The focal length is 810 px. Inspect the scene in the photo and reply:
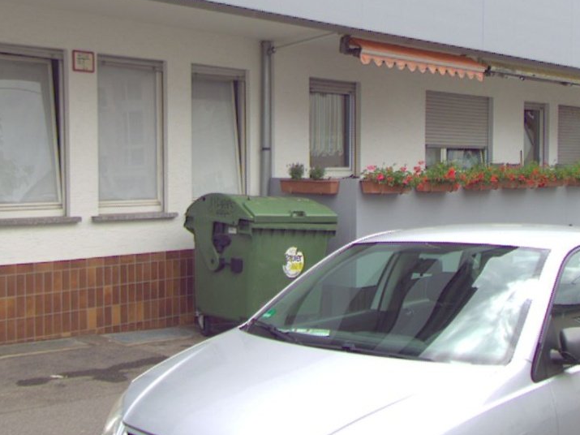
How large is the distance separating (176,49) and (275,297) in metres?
5.19

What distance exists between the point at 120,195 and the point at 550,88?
9.43m

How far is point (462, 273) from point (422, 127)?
23.1 feet

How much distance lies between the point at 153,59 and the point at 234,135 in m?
1.51

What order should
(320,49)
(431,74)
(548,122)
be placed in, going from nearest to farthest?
(320,49) → (431,74) → (548,122)

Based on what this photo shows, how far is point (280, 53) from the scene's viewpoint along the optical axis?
9895 mm

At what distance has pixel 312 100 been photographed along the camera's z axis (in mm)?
10678

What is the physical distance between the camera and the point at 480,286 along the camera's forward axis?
4.68m

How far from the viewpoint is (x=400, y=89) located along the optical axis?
38.4 ft

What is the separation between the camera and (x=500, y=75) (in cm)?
1370

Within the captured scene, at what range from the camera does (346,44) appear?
30.2 feet

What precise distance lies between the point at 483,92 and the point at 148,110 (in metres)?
6.82

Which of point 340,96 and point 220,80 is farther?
point 340,96

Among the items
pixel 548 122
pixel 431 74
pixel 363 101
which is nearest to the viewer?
pixel 363 101

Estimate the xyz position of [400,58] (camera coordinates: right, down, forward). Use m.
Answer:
(1.27, -1.79, 9.67)

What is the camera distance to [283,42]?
372 inches

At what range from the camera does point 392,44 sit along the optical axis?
957 cm

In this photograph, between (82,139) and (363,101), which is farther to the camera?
(363,101)

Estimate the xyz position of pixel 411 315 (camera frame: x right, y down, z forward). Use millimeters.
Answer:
(699, 551, 4825)

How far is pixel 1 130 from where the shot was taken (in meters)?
7.42

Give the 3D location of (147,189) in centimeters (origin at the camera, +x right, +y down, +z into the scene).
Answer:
(-156, -30, 862)

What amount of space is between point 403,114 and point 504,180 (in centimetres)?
181

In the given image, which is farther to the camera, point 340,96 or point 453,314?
point 340,96
